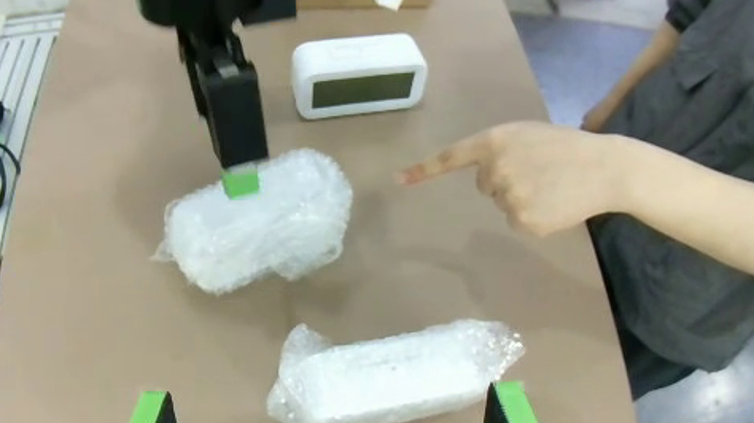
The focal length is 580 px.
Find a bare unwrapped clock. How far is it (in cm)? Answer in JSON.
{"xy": [361, 75], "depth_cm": 56.8}
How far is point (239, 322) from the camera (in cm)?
50.1
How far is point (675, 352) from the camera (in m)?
0.60
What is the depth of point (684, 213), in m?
0.35
